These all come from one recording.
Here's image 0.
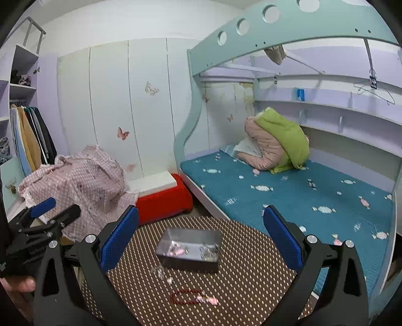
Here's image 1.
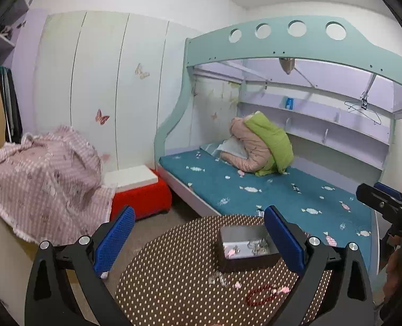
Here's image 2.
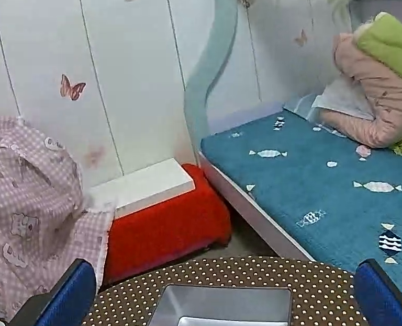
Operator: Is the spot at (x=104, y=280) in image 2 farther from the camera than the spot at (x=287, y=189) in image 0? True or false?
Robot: True.
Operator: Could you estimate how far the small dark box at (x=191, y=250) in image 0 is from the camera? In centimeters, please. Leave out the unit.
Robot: 36.8
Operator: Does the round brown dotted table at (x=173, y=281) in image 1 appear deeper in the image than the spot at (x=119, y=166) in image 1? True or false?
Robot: False.
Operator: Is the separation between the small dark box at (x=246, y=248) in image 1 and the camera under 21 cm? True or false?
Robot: False.
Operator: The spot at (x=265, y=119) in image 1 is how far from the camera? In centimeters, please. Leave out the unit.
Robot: 143.4
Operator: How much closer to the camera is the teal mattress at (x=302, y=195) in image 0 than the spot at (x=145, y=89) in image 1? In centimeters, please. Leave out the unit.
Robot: 34.7
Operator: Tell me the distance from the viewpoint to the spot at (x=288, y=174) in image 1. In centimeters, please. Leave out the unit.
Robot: 146.3
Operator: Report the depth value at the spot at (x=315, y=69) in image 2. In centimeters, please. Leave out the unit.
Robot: 174.3
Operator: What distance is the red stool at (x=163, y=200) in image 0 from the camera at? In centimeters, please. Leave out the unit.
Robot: 134.5
